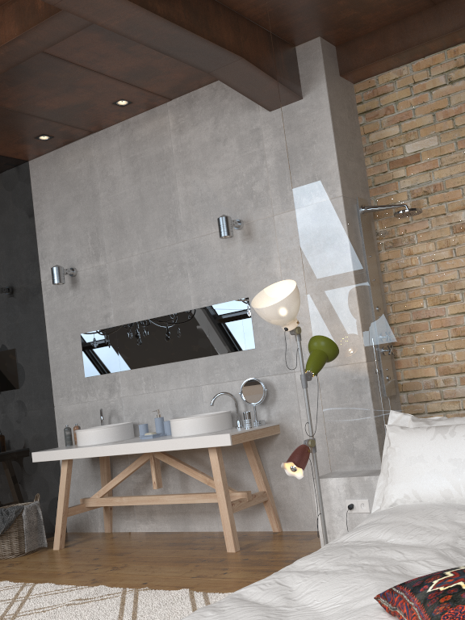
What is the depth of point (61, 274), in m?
6.102
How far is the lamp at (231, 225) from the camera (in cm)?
520.6
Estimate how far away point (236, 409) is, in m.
5.107
